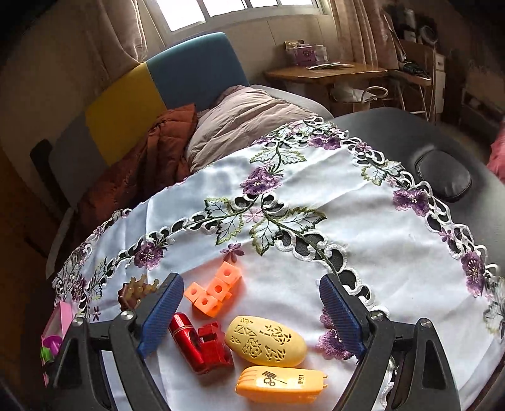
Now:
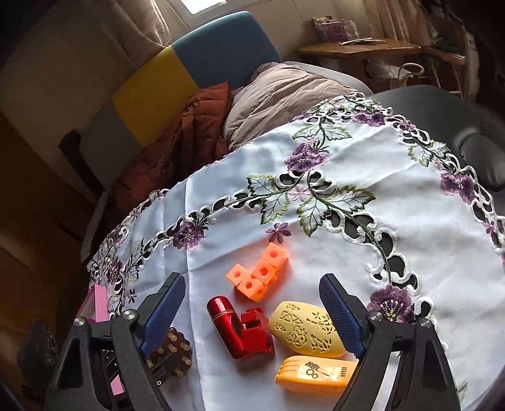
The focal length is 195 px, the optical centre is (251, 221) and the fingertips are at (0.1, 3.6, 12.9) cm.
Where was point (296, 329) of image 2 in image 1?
[250, 341]
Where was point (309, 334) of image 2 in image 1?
[263, 345]
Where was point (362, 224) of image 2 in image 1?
[312, 242]
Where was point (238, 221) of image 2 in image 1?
[194, 241]
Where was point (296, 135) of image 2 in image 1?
[253, 159]
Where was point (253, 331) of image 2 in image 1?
[211, 344]
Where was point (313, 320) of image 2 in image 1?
[266, 332]
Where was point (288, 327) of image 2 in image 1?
[243, 340]
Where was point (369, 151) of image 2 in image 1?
[322, 173]
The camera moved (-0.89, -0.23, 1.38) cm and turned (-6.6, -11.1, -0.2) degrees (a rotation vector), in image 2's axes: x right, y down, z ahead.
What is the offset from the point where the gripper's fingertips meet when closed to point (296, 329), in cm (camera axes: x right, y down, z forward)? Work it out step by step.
Same point in image 1: (250, 341)
Lens distortion: too large to triangulate
Depth by eye ≈ 13.4 cm
Right of the camera ≈ 3.6 cm
Down from the camera ≈ 8.6 cm
Offset = (right, down, depth) - fingertips = (3.6, 8.6, 13.4) - (0.1, 3.6, 12.9) = (3.5, 5.0, 0.5) cm
Between the fingers? no
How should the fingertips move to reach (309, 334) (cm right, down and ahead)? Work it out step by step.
Same point in image 1: (263, 345)
Lens distortion: large, but it has little effect on this depth
Corrected for the turn = (263, 345) rotated by (6.6, 11.1, 0.2) degrees = (299, 319)
Parallax in y = 319 - 334 = -15 px
Pixels from centre = 319 - 221 = 98 px
Depth = (focal length × move down - pixels from centre × move ahead) / parallax = (195 × (-0.23) - 98 × 1.38) / (-15) = (-44.85 - 135.24) / (-15) = -180.09 / (-15) = 12.0 cm
Right of the camera ≈ 4.2 cm
Down from the camera ≈ 8.2 cm
Offset = (right, down, depth) - fingertips = (4.2, 8.2, 12.0) - (0.1, 3.6, 12.9) = (4.1, 4.6, -0.9) cm
Between the fingers? no
